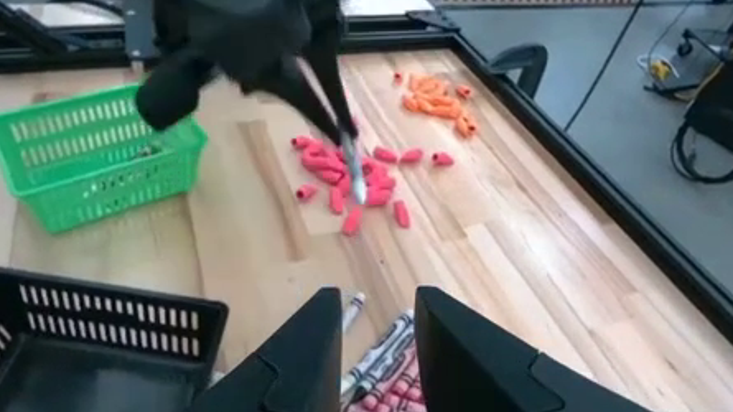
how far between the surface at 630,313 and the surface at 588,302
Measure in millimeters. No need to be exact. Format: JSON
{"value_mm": 33}
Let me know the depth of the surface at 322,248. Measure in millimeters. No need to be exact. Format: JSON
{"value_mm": 444}
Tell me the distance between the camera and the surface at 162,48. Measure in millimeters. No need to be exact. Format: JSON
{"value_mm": 603}
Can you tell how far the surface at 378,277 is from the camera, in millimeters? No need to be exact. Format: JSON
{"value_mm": 429}
